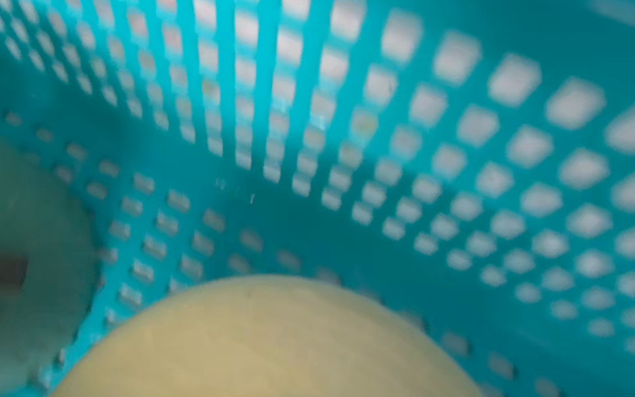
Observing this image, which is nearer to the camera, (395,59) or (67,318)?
(395,59)

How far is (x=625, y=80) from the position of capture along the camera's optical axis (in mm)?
84

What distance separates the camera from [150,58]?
0.120 meters

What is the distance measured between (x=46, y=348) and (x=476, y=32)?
0.462ft

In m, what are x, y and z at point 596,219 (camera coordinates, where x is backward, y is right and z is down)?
(-0.114, 0.063, 0.004)

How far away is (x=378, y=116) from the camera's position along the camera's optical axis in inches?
4.29

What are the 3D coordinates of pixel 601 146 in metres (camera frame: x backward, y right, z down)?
(-0.097, 0.055, -0.010)

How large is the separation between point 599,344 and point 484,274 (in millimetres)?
42

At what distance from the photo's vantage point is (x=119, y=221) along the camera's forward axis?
155 mm

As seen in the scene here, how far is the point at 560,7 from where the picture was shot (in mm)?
77

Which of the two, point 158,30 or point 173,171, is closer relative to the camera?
point 158,30

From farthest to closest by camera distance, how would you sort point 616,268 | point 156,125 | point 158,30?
1. point 156,125
2. point 616,268
3. point 158,30

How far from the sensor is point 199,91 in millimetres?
127

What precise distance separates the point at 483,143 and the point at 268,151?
0.064 meters

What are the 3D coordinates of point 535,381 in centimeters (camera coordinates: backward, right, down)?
(-16.3, 6.9, 5.5)

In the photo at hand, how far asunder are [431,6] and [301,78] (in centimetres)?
3.5

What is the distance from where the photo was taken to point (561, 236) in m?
0.128

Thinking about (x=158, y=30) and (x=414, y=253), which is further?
(x=414, y=253)

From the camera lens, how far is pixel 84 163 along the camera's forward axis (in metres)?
0.157

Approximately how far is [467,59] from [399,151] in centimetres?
3.3

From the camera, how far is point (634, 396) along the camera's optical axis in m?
0.166

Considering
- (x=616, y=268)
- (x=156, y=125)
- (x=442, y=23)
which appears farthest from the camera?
(x=156, y=125)

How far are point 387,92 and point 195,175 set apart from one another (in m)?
0.087
